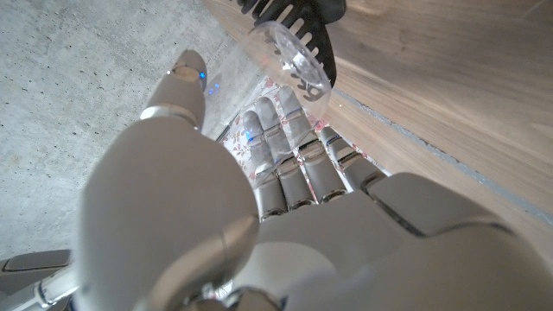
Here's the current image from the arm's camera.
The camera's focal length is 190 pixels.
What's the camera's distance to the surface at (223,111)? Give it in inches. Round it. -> 5
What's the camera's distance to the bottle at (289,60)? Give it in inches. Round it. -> 4
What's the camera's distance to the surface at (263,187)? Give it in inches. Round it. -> 5
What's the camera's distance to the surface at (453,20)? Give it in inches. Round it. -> 4
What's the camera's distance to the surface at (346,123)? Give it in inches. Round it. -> 16
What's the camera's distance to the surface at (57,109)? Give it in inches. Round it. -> 23
